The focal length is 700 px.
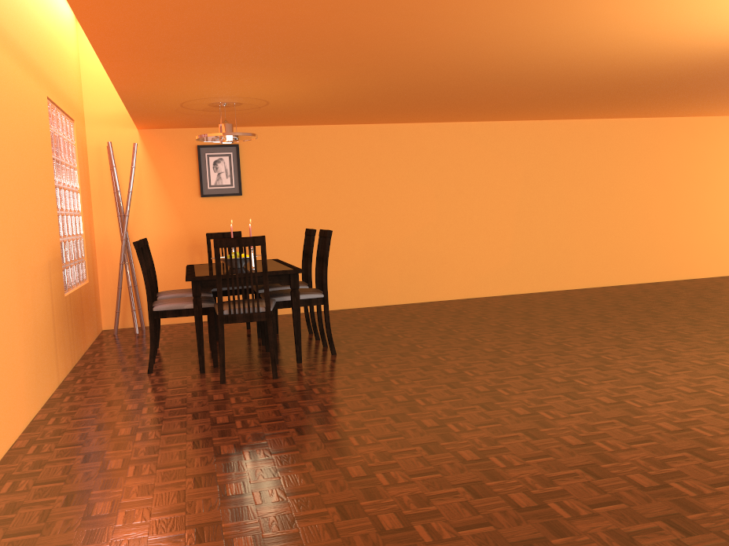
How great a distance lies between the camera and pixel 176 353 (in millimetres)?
4806

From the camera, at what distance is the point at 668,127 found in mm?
7274

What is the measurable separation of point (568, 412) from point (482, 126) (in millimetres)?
4304

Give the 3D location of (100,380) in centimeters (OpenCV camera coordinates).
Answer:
(-154, 63, 407)

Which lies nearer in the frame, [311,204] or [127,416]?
[127,416]

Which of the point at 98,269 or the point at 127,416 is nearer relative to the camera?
the point at 127,416

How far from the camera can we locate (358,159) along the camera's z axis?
21.3ft

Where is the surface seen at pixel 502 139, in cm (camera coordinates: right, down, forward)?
(135, -131, 683)

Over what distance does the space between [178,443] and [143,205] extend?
365 centimetres

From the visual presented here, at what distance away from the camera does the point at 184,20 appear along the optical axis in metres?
2.82

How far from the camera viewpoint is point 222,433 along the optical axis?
2.95 m

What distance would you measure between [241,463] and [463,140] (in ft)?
15.8

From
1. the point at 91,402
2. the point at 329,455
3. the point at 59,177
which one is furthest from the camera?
the point at 59,177

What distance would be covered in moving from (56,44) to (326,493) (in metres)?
3.92

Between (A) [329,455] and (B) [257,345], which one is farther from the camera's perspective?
(B) [257,345]

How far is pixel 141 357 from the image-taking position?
15.5ft

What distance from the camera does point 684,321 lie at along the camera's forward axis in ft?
16.3

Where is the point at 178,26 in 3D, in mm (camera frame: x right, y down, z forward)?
(-779, -1032, 2908)

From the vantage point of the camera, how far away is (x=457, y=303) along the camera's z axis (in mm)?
6534

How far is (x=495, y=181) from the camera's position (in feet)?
22.5

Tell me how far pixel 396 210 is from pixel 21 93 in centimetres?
369

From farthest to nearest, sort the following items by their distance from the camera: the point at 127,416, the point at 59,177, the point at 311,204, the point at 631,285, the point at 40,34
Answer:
the point at 631,285, the point at 311,204, the point at 59,177, the point at 40,34, the point at 127,416

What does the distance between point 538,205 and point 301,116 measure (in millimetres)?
2635
